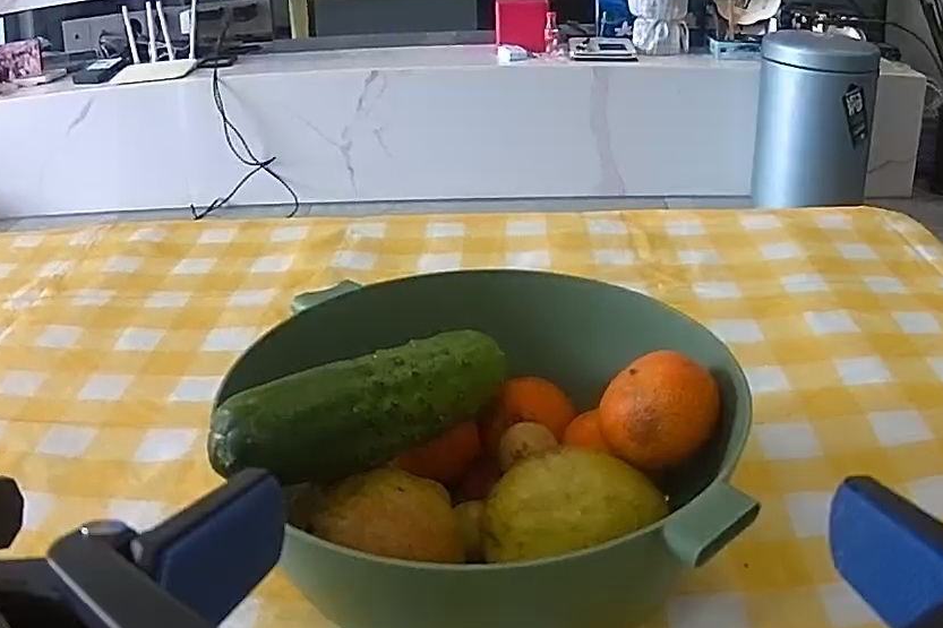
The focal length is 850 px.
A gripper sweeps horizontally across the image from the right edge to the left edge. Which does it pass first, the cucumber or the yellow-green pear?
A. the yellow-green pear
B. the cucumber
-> A
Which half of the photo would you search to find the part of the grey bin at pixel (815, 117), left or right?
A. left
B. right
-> B
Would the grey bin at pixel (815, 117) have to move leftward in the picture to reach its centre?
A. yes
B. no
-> A
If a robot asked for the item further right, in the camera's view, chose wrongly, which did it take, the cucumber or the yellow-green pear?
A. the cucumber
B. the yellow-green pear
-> A
